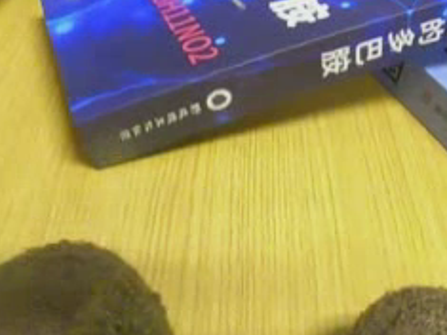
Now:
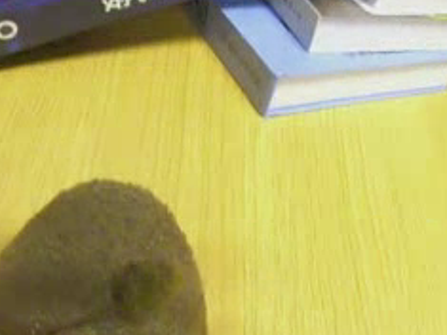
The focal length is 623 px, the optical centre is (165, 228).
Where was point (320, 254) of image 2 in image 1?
out of view
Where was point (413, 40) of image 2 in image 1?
out of view
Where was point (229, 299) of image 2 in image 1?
out of view
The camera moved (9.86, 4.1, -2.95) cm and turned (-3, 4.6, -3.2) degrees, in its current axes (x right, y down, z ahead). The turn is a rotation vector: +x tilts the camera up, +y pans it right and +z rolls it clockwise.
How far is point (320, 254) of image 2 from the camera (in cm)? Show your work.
In image 1: out of view, so can't triangulate
Depth by eye ≈ 30.6 cm
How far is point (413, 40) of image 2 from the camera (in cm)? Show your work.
In image 1: out of view, so can't triangulate
Depth by eye ≈ 36.9 cm
